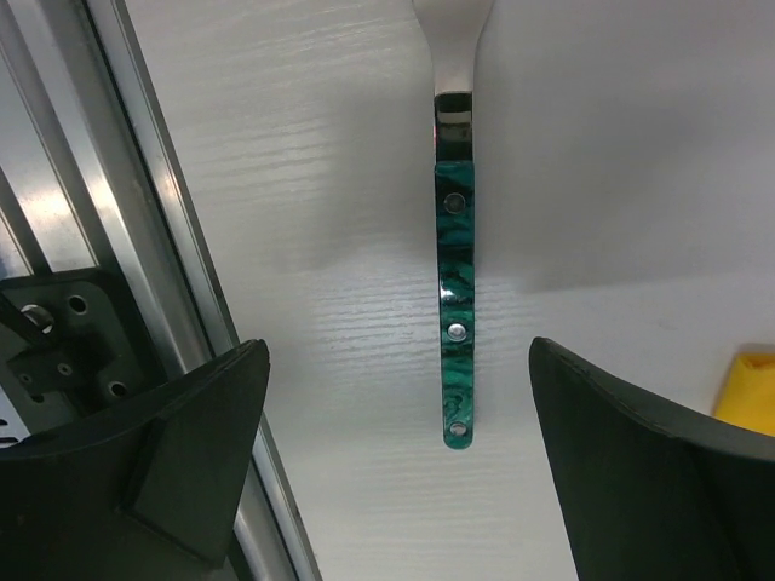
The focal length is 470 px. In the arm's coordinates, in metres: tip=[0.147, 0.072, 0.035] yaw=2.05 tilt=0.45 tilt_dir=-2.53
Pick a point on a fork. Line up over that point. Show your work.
Fork: pixel (453, 23)
Going straight down, the gripper lands at: (403, 309)
Gap right in the image ≈ 0.016 m
Gap up in the image ≈ 0.093 m
Image right, in the arm's axes = (cos(yaw), sin(yaw)) = (cos(2.05), sin(2.05)) = (-0.461, 0.887)
Image up, in the arm's axes = (-sin(yaw), cos(yaw)) = (-0.887, -0.461)
Move = gap right × image right + gap up × image up = 0.016 × (-0.461, 0.887) + 0.093 × (-0.887, -0.461) = (-0.090, -0.029) m
Target = tip + move = (0.147, 0.072) + (-0.090, -0.029) = (0.057, 0.043) m
Length of the move = √((-0.090)² + (-0.029)²) = 0.095 m
Lined up before moving (within 0.02 m)? 0.095 ≥ 0.02, so no
